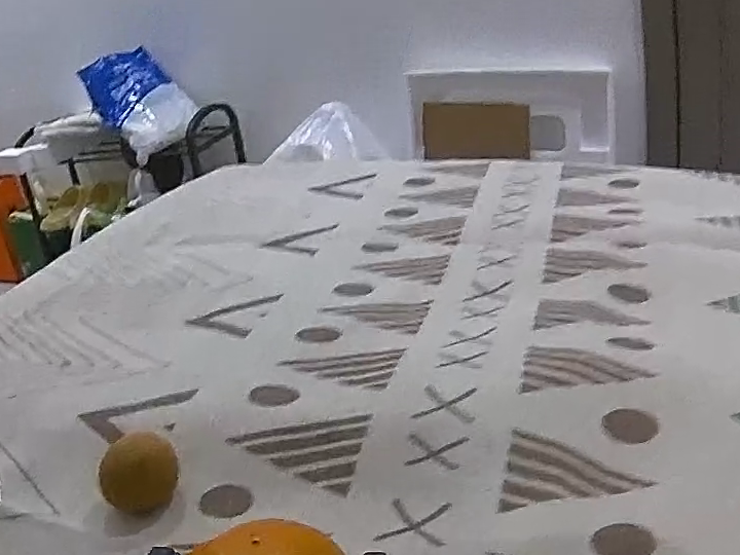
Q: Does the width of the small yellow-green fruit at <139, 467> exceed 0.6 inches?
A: yes
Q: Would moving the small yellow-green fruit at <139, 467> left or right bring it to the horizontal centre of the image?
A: right
